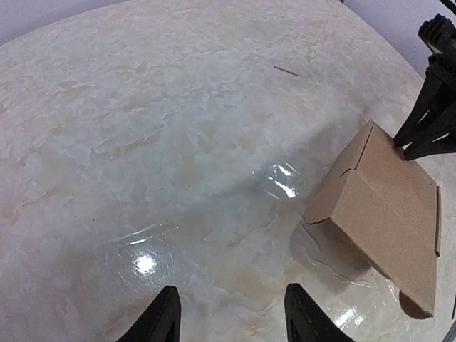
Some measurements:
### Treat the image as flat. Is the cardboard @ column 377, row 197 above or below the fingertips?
Above

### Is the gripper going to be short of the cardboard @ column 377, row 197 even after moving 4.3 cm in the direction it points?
Yep

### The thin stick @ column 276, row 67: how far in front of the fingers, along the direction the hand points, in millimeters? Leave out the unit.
293

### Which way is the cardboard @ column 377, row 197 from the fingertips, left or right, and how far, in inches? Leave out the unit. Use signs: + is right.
4.2

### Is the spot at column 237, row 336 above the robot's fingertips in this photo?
Nope

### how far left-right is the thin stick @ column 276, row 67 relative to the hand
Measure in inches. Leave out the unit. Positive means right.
2.6

